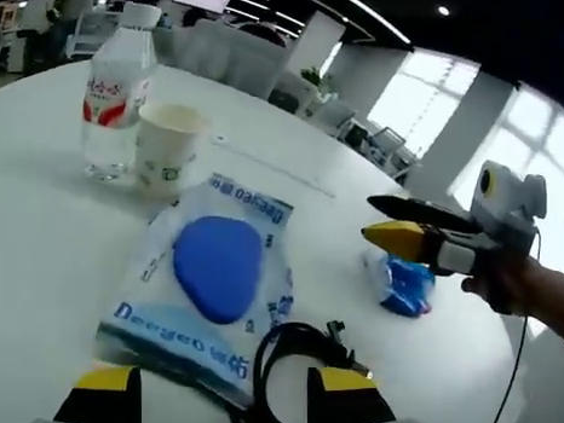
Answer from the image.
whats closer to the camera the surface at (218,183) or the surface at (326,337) The surface at (326,337)
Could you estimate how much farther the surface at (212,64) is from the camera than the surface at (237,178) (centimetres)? Around 62.9 cm
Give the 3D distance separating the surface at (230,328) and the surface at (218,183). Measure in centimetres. Around 15.9 cm
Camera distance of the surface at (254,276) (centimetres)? Around 21.2 cm
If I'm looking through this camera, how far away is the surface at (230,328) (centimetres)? Around 16.8 cm
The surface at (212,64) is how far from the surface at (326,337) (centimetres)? Around 110.3 cm
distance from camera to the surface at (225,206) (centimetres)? Around 25.4 cm
